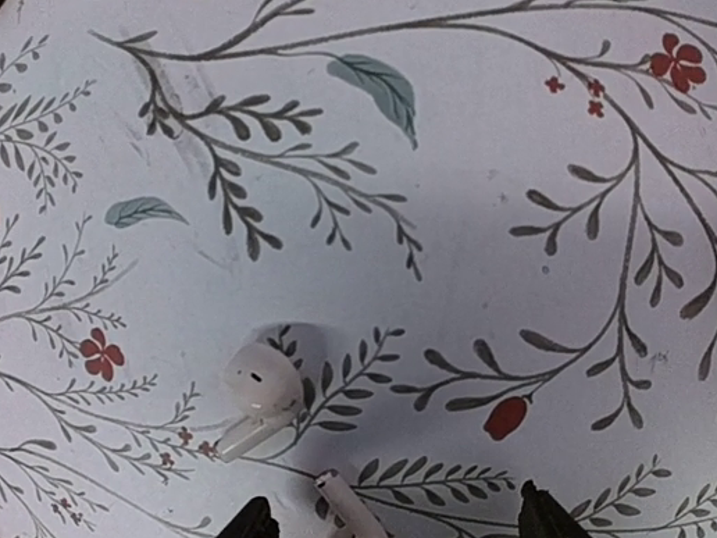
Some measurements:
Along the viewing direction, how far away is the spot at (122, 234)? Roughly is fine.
approx. 11 cm
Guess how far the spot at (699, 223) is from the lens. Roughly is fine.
approx. 9 cm
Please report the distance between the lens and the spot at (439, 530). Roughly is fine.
approx. 10 cm
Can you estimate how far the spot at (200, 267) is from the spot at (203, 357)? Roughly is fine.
approx. 2 cm
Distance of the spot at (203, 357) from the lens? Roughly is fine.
approx. 11 cm
